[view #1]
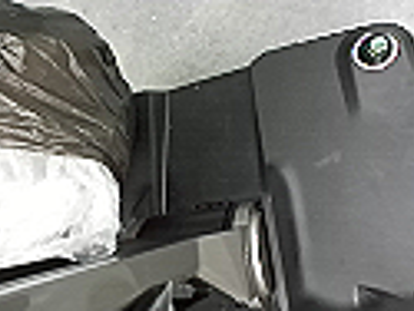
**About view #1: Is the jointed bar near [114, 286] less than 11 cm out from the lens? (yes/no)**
No.

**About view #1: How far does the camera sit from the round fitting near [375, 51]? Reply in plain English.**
Roughly 38.5 cm.

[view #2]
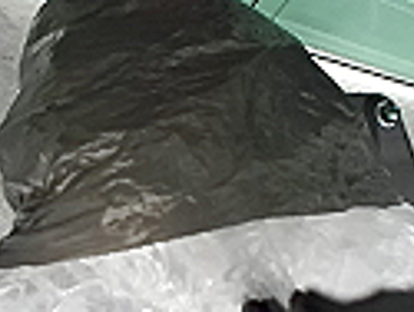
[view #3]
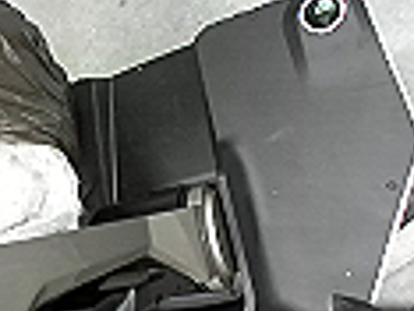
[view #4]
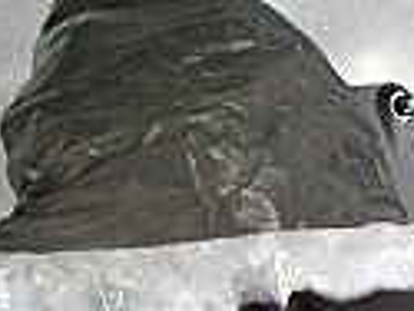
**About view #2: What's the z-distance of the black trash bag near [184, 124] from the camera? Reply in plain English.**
I'd say 14.7 cm.

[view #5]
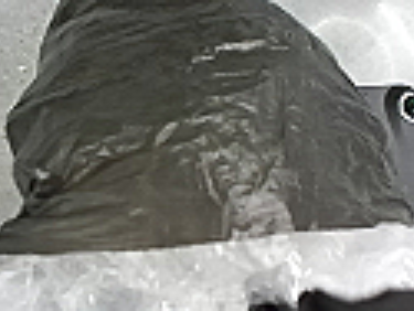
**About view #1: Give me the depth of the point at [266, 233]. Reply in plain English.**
Looks like 43.8 cm.

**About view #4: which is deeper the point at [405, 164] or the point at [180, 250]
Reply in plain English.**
It's the point at [405, 164].

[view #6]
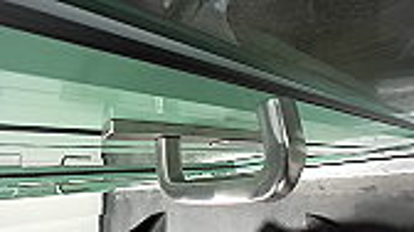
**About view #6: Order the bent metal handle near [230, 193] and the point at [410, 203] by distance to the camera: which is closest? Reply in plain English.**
The bent metal handle near [230, 193] is nearer the lens.

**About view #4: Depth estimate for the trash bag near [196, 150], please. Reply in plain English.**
Its depth is about 13.5 cm.

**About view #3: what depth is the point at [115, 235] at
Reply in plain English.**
It's 21.9 cm away.

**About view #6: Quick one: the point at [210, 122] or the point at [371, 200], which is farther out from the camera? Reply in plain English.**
The point at [371, 200], by depth.

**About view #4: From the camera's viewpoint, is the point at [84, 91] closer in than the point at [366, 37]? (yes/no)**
Yes.

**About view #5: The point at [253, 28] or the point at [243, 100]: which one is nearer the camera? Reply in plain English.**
The point at [243, 100] is closer.

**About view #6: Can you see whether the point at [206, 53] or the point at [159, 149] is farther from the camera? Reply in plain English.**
The point at [159, 149] is the more distant one.

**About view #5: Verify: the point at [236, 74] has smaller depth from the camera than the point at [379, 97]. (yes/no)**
Yes.

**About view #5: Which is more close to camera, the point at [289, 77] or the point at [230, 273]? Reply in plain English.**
The point at [230, 273], I think.

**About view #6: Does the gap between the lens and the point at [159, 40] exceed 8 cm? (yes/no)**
Yes.

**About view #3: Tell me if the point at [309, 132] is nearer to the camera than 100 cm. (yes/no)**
Yes.

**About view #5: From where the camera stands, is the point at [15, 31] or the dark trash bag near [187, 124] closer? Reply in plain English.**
The dark trash bag near [187, 124] is closer to the camera.

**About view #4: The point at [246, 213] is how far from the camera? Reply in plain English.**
The point at [246, 213] sits about 12.7 cm away.

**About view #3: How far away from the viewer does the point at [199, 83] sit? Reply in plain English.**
Roughly 54.1 cm from the viewpoint.

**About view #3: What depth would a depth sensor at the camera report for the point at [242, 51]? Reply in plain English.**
Roughly 47.9 cm.

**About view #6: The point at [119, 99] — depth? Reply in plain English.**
Roughly 13.4 cm from the viewpoint.

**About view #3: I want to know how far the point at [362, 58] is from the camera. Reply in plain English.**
That's 43.0 cm.

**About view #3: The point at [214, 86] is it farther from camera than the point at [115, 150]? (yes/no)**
No.

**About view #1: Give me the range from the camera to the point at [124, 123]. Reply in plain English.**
The point at [124, 123] sits about 38.0 cm away.

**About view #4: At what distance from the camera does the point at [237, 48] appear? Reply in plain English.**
Close to 18.1 cm.

